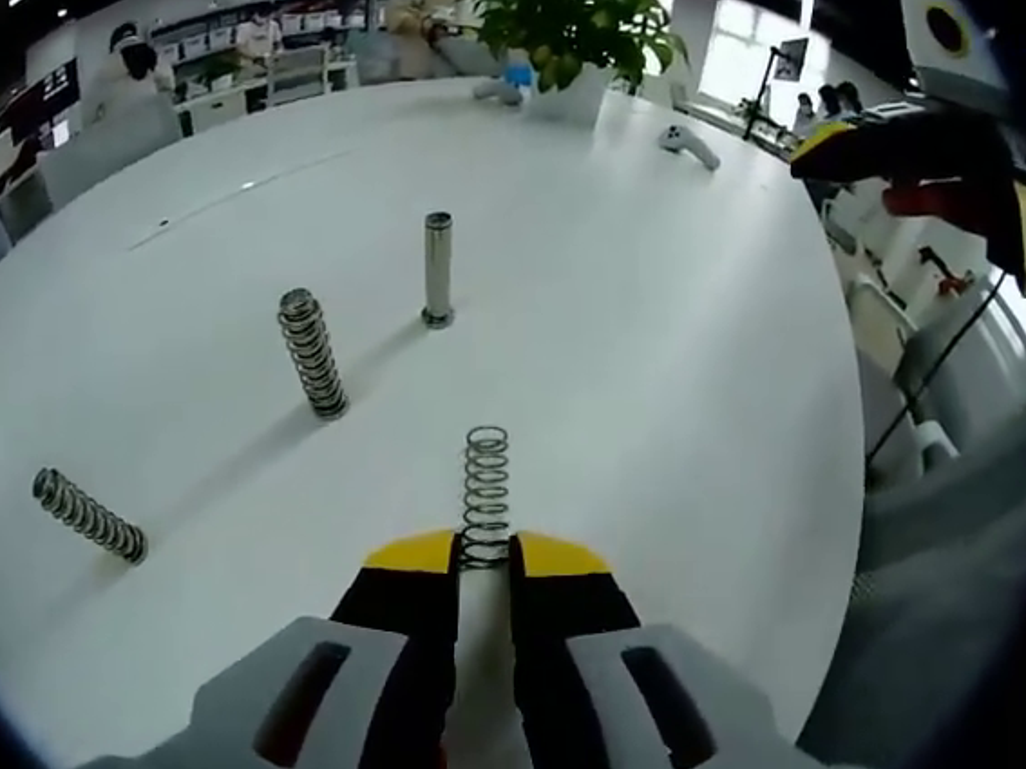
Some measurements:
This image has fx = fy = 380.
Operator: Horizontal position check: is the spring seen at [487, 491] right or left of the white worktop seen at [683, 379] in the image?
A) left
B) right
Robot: A) left
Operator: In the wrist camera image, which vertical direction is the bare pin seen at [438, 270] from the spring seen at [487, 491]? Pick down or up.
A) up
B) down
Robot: A) up
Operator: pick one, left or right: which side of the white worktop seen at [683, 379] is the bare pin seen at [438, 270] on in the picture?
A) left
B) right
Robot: A) left
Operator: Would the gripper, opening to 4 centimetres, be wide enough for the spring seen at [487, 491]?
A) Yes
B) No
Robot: A) Yes
